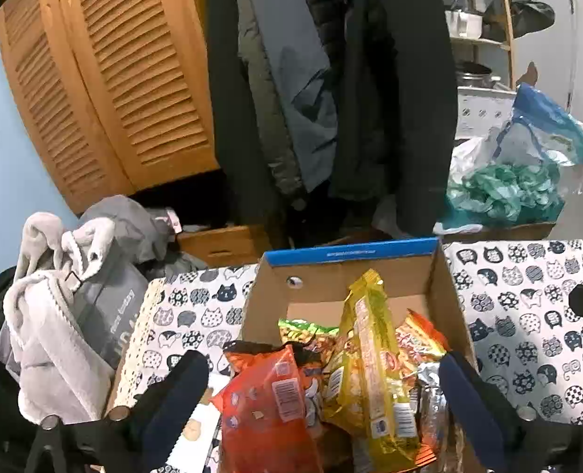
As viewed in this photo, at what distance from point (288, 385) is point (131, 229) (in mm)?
697

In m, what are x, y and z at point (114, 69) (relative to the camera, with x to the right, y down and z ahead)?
(-0.475, -0.451, 0.555)

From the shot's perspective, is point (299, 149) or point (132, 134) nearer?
point (299, 149)

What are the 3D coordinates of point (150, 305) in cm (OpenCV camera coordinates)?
(-28.2, 12.8, 50.7)

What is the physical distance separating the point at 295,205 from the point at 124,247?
1.597 feet

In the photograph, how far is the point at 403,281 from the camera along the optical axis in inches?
14.86

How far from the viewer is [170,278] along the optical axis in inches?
21.63

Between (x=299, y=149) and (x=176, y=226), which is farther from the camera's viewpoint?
(x=176, y=226)

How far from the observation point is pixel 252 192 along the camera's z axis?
26.66 inches

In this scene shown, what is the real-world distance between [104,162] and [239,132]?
1.651 ft

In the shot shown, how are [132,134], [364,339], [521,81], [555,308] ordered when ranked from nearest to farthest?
[364,339] < [555,308] < [132,134] < [521,81]

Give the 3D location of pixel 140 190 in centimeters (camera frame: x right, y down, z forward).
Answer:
(-48.7, -15.7, 82.7)

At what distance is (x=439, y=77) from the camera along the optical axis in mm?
420

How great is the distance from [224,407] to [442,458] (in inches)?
8.80

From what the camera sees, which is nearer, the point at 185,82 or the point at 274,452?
the point at 274,452

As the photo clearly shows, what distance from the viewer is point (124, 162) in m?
0.755

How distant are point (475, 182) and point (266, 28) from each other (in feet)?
1.763

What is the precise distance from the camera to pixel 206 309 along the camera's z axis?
0.481 m

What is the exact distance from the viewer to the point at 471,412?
0.065 m

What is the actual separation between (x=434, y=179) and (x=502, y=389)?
0.386m

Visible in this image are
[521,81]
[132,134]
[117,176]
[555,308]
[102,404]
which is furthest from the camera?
[521,81]

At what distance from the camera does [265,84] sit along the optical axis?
515 millimetres

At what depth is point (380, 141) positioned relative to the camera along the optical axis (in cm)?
62.7
